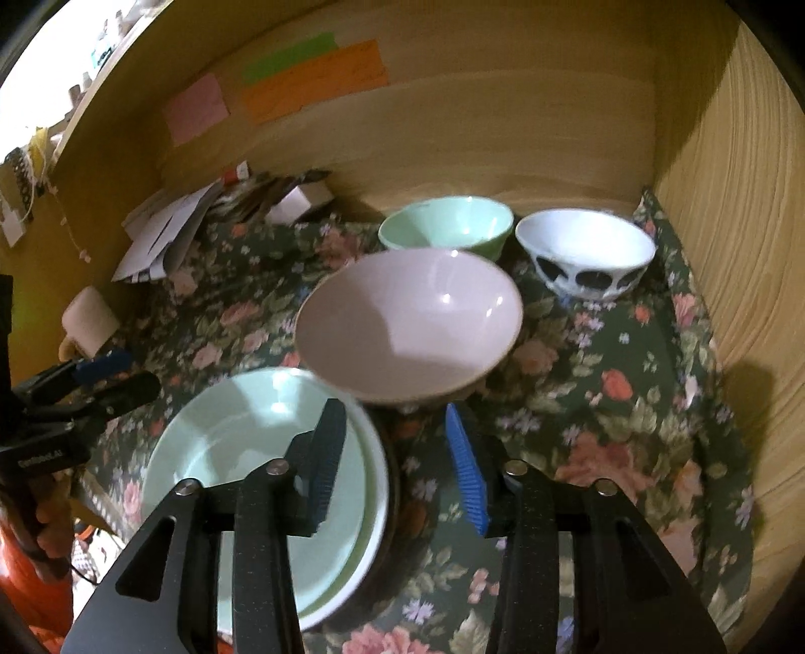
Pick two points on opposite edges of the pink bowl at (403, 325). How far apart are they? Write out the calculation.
Real span ≈ 15.2 cm
Edge pixels: (295, 334), (522, 318)
Span in pixels = √((522 - 295)² + (334 - 318)²) = 228 px
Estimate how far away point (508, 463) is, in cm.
7.5
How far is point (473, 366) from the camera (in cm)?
21.5
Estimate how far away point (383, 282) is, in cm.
26.9
